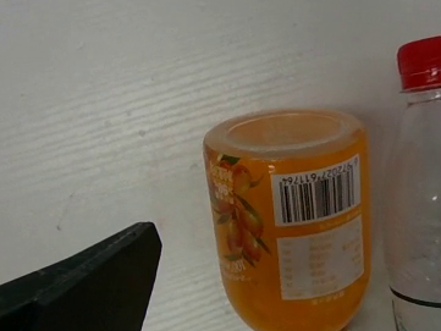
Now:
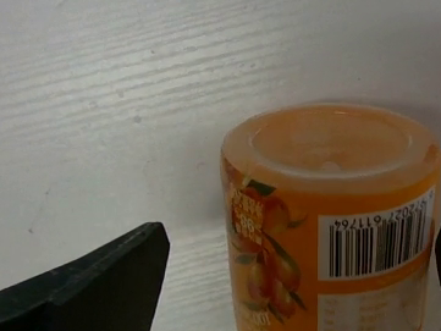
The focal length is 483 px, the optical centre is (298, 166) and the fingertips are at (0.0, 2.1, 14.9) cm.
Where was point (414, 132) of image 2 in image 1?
[346, 120]
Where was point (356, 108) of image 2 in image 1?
[307, 110]
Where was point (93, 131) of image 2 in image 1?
[107, 144]
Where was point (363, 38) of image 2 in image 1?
[314, 60]
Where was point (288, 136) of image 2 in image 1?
[253, 128]
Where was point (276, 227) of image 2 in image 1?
[243, 187]
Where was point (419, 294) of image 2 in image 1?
[358, 242]
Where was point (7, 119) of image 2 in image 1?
[41, 137]
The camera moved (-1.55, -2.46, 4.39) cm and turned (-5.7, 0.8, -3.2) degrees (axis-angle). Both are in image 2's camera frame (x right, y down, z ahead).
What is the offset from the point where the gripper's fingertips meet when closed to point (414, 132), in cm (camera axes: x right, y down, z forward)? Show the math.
Same point in image 1: (346, 120)
Lens distortion: small
Without the rotation = (346, 120) rotated by (5.7, -0.8, 3.2) degrees = (344, 74)
Parallax in x = 344 - 414 = -70 px
Pixels from centre = 344 - 298 = 46 px
Depth = (focal length * move right - pixels from centre * move ahead) / parallax = (483 * (-1.55) - 46 * 4.39) / (-70) = (-748.65 - 201.94) / (-70) = -950.59 / (-70) = 13.6 cm
Right of the camera = (x - centre x) * depth / focal length = (414 - 298) * 13.6 / 483 = 3.3 cm
Down from the camera = (y - centre y) * depth / focal length = (132 - 166) * 13.6 / 483 = -1.0 cm
From the fingertips = (right, down, depth) - fingertips = (3.3, -1.0, 13.6) - (0.0, 2.1, 14.9) = (3.3, -3.1, -1.3) cm
Between the fingers? no
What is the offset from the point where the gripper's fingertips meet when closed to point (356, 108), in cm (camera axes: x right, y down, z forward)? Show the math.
Same point in image 1: (307, 110)
Lens distortion: small
Without the rotation = (307, 110) rotated by (5.7, -0.8, 3.2) degrees = (305, 61)
Parallax in x = 305 - 356 = -51 px
Pixels from centre = 305 - 298 = 7 px
Depth = (focal length * move right - pixels from centre * move ahead) / parallax = (483 * (-1.55) - 7 * 4.39) / (-51) = (-748.65 - 30.73) / (-51) = -779.38 / (-51) = 15.3 cm
Right of the camera = (x - centre x) * depth / focal length = (356 - 298) * 15.3 / 483 = 1.8 cm
Down from the camera = (y - centre y) * depth / focal length = (108 - 166) * 15.3 / 483 = -1.8 cm
From the fingertips = (right, down, depth) - fingertips = (1.8, -1.8, 15.3) - (0.0, 2.1, 14.9) = (1.8, -3.9, 0.4) cm
Between the fingers? no
